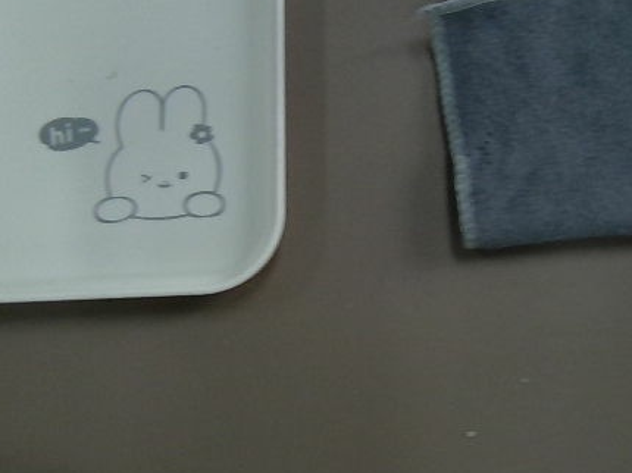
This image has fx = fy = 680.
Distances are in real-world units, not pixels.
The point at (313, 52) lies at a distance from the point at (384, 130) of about 5 cm.
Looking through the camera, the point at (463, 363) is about 29 cm away.
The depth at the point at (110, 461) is 30 cm.
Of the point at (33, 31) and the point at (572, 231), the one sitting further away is the point at (33, 31).
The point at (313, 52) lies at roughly 32 cm from the camera.
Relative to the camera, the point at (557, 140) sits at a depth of 29 cm.
